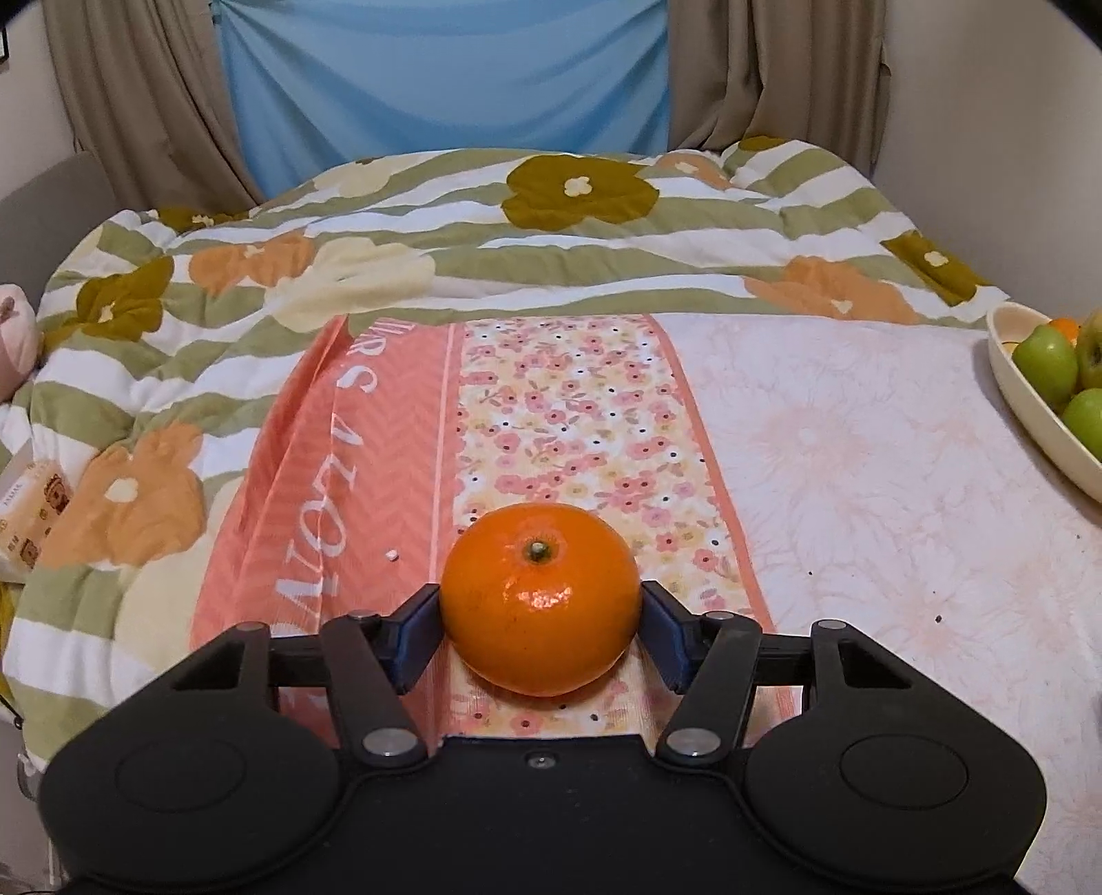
How far away does the large orange at (x=541, y=597) sit from the point where this was shot?
=> 12.8 cm
What would you say the width of the large orange at (x=541, y=597) is?
=> 5.5 cm
Length of the straight line joining the blue sheet at (x=441, y=75) and the striped flower quilt at (x=481, y=228)?
=> 70.2 cm
Tell which is farther away: the striped flower quilt at (x=481, y=228) or the blue sheet at (x=441, y=75).
=> the blue sheet
